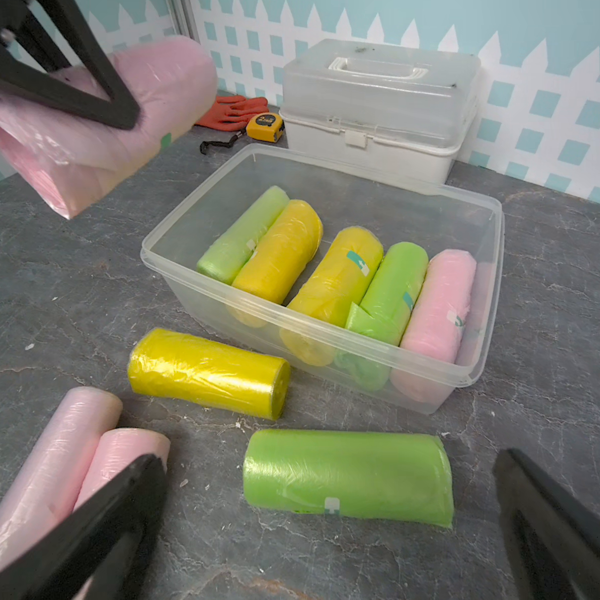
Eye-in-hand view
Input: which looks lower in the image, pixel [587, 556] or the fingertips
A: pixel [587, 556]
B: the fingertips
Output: A
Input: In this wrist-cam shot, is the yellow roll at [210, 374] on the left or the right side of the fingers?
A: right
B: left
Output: B
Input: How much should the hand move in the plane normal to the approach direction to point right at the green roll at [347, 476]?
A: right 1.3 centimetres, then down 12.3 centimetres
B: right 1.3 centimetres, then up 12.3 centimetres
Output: A
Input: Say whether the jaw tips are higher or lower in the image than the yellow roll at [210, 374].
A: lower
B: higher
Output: A
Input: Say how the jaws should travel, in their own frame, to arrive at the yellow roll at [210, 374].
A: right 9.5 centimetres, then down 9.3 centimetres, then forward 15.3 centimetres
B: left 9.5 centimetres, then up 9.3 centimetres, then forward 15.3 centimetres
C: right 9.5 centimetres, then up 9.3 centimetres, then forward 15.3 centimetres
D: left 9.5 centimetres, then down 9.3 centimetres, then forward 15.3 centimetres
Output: D
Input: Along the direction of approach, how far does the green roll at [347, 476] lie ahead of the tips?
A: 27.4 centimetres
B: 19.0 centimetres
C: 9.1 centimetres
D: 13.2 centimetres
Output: C
